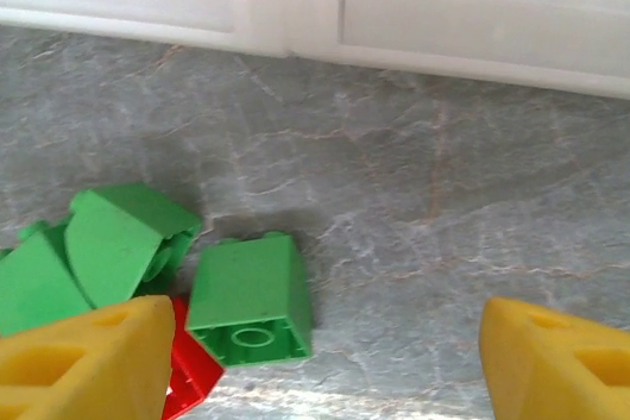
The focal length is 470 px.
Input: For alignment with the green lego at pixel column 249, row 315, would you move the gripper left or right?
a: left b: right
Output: a: left
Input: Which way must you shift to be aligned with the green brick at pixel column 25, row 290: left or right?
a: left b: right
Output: a: left
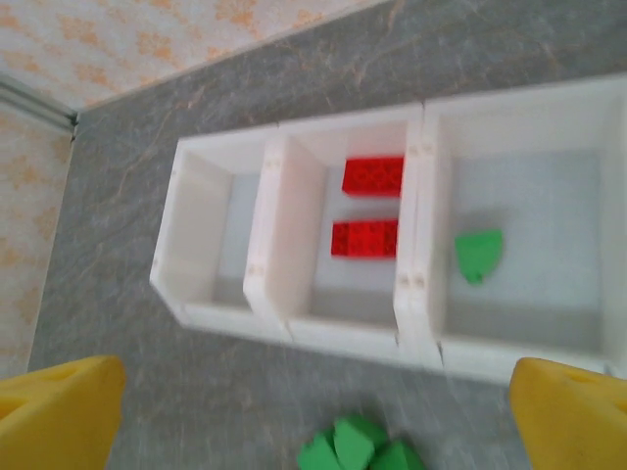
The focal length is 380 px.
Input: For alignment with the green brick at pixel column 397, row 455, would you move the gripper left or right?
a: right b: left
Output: a: right
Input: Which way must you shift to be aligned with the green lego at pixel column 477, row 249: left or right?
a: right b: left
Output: a: right
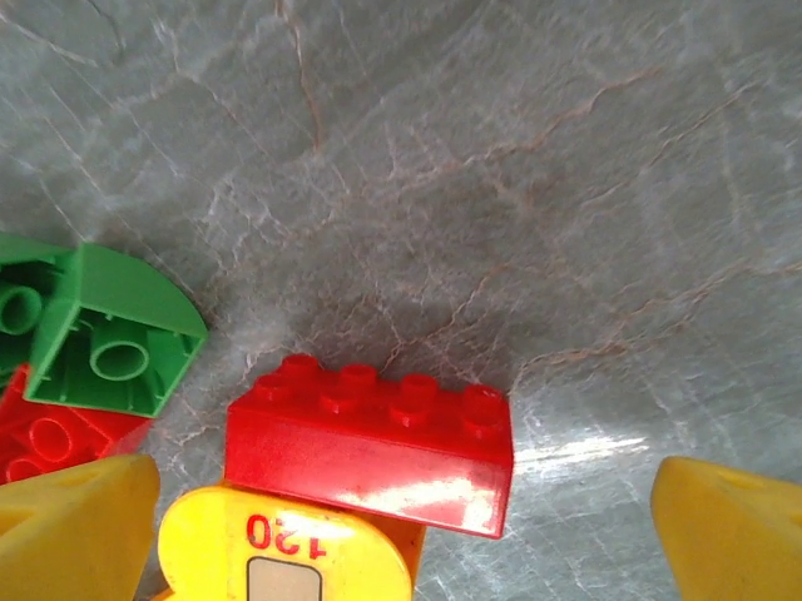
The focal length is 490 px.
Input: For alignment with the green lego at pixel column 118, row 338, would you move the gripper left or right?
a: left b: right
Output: a: left
